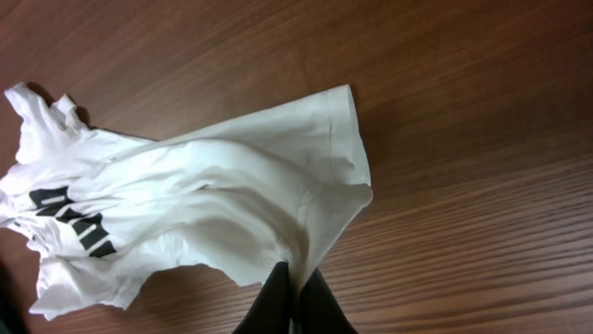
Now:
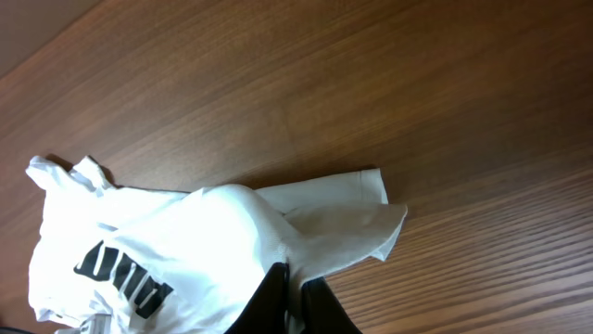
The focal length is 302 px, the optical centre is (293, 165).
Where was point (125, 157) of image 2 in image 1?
[125, 110]
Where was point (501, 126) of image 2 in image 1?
[579, 69]
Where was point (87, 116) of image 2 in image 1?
[84, 65]
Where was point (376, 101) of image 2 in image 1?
[414, 40]
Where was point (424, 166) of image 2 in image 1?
[470, 121]
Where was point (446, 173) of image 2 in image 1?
[497, 130]
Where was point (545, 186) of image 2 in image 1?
out of view
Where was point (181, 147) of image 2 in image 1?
[184, 99]
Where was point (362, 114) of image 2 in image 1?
[396, 57]
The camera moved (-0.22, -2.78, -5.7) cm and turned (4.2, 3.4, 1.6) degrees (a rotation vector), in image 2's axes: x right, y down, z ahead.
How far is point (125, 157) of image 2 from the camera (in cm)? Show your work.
Match in image 1: (125, 110)
Lens distortion: small
Without the rotation = (125, 110) rotated by (-4.2, -3.4, -1.6) degrees = (101, 136)
Disparity in x = 101 - 125 = -24 px
Pixels from centre = 101 - 293 = -192 px
Depth = (focal length * move right - pixels from centre * move ahead) / disparity = (302 * (-0.22) - (-192) * (-5.7)) / (-24) = (-66.44 - 1094.4) / (-24) = -1160.84 / (-24) = 48.4 cm
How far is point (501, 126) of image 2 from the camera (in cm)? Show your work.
Match in image 1: (579, 69)
Lens distortion: small
Without the rotation = (579, 69) rotated by (-4.2, -3.4, -1.6) degrees = (539, 90)
Disparity in x = 539 - 501 = 38 px
Pixels from centre = 539 - 293 = 246 px
Depth = (focal length * move right - pixels from centre * move ahead) / disparity = (302 * (-0.22) - 246 * (-5.7)) / 38 = (-66.44 - (-1402.2)) / 38 = 1335.76 / 38 = 35.2 cm
